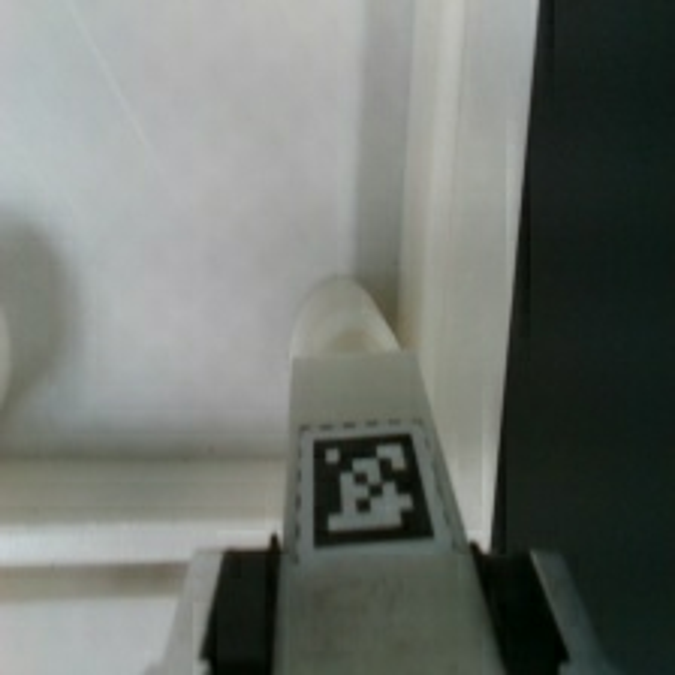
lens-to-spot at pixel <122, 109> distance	13.5 cm.
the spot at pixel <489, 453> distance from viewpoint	14.1 cm.
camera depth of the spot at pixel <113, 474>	14.1 cm.
